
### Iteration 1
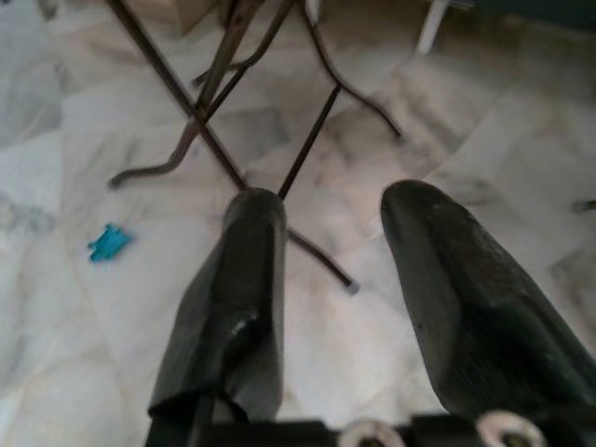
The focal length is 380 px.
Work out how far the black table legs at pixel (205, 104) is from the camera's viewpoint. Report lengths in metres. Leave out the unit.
0.625
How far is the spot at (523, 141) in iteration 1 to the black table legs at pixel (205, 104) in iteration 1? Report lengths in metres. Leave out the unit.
0.811
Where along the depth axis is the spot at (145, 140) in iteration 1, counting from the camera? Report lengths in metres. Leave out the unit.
0.946

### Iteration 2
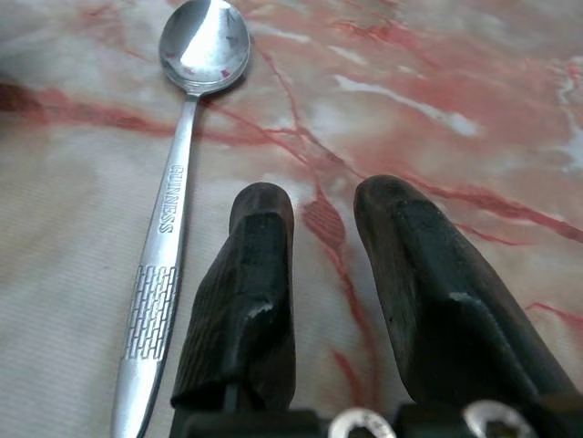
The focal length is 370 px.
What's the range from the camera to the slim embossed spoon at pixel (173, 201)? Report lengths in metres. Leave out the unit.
0.118
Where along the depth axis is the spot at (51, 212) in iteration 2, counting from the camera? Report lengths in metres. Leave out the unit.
0.114

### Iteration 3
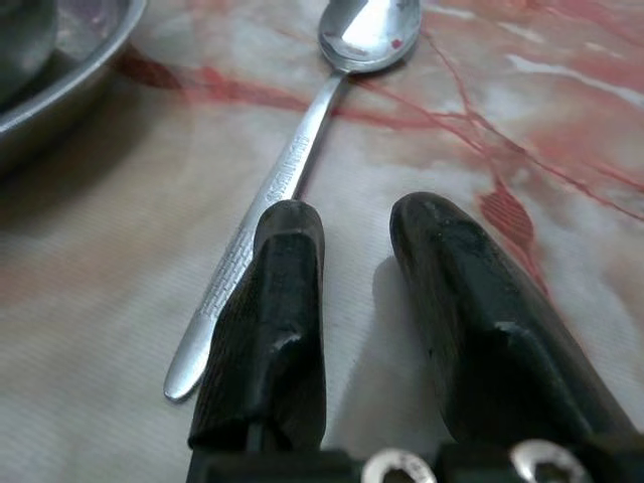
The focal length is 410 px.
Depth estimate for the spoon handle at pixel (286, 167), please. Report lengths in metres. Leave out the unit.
0.119
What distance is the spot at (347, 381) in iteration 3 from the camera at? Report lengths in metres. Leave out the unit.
0.089
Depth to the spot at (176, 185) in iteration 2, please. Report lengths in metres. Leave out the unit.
0.122
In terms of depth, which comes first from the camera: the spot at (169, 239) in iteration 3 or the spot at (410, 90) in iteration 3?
spot at (169, 239) in iteration 3
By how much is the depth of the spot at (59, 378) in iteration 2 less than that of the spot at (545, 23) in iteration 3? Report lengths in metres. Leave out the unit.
0.097
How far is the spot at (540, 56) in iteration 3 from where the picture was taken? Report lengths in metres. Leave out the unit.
0.168
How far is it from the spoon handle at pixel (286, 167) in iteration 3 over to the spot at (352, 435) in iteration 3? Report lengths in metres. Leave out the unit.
0.073
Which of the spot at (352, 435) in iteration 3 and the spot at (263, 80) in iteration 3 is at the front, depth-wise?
spot at (352, 435) in iteration 3
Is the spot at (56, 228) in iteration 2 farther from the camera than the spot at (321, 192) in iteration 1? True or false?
false
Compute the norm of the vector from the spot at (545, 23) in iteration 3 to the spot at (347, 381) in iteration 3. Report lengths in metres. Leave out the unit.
0.188
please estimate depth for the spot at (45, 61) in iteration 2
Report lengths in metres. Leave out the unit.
0.155
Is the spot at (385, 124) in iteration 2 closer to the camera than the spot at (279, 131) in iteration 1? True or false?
true
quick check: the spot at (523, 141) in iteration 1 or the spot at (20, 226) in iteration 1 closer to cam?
spot at (20, 226) in iteration 1
